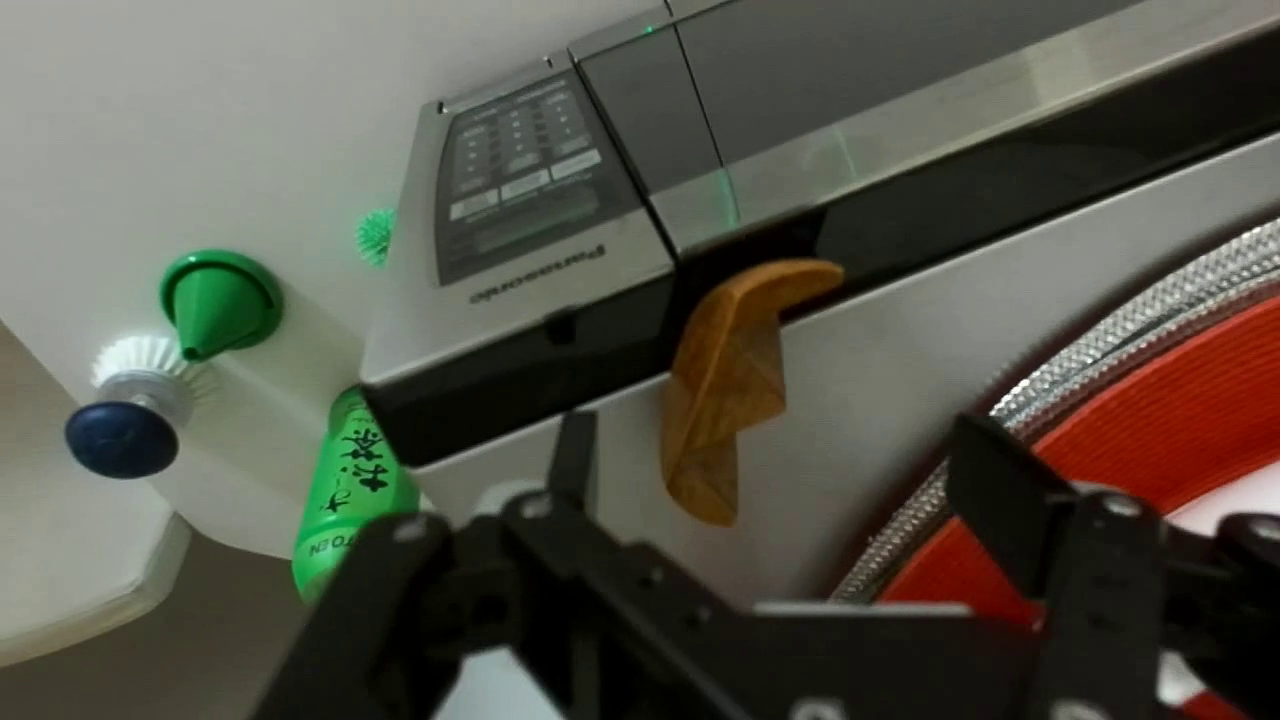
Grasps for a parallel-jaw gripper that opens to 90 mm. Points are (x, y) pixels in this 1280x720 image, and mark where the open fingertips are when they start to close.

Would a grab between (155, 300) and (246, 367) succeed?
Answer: Yes

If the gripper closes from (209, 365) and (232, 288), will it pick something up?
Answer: Yes

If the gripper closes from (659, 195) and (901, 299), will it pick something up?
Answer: No

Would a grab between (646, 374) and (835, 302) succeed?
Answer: No

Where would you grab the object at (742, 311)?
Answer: [[638, 349], [799, 398]]

